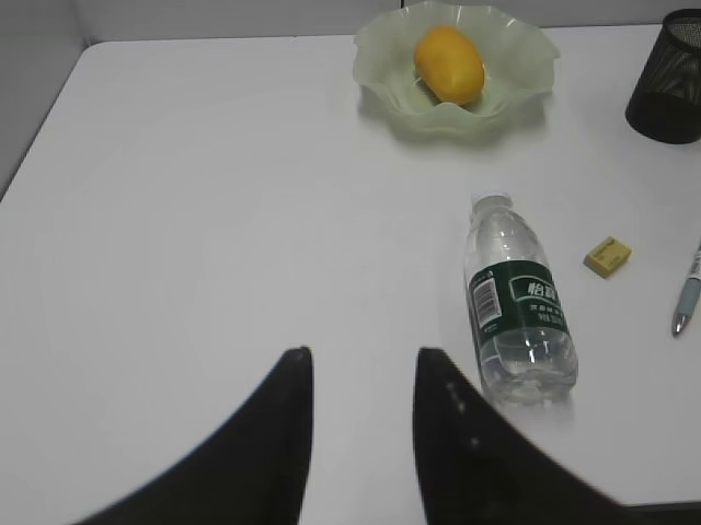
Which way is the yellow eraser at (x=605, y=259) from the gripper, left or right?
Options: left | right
right
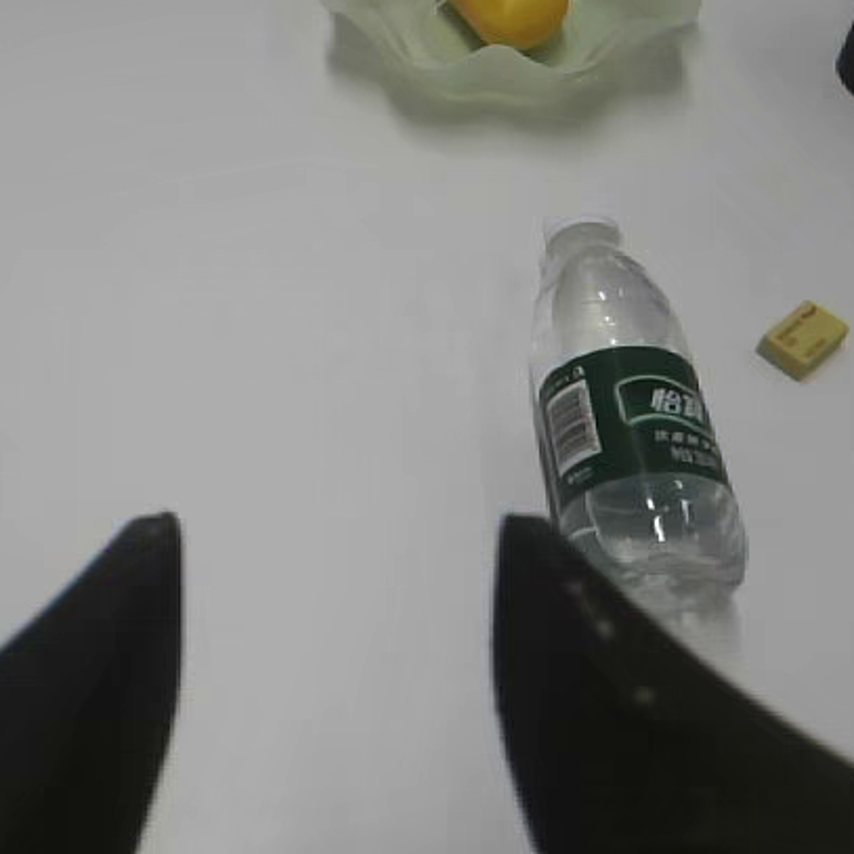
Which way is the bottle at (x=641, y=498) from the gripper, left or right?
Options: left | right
right
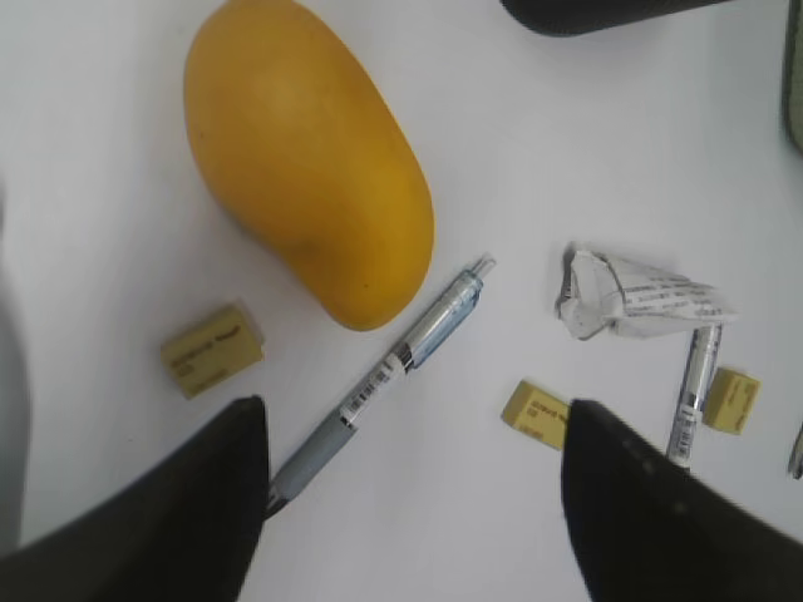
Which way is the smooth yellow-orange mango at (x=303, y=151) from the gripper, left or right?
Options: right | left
left
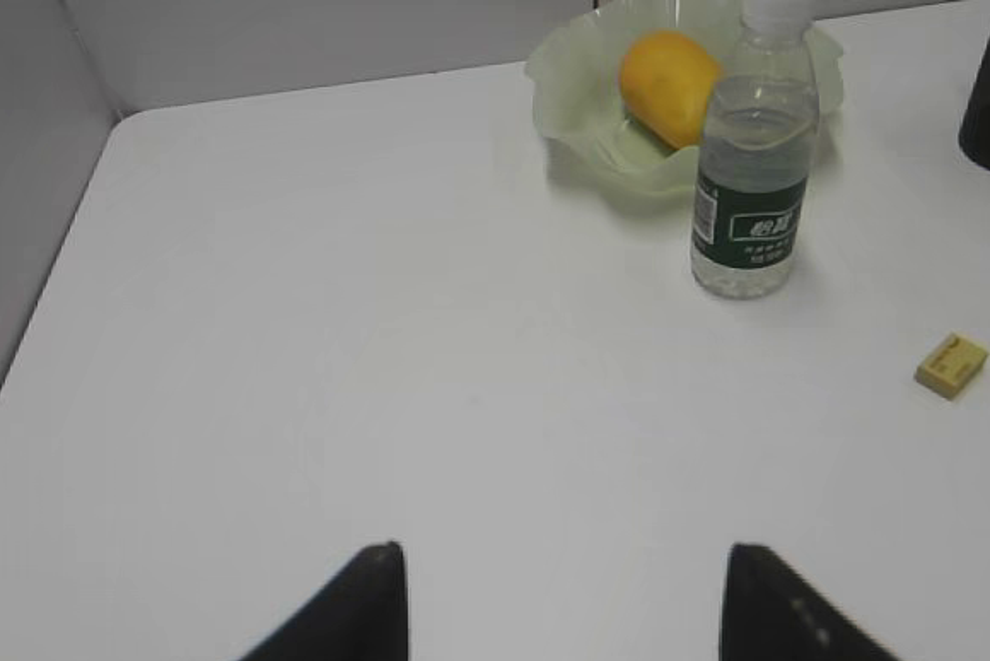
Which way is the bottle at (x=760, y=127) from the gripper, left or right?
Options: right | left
right
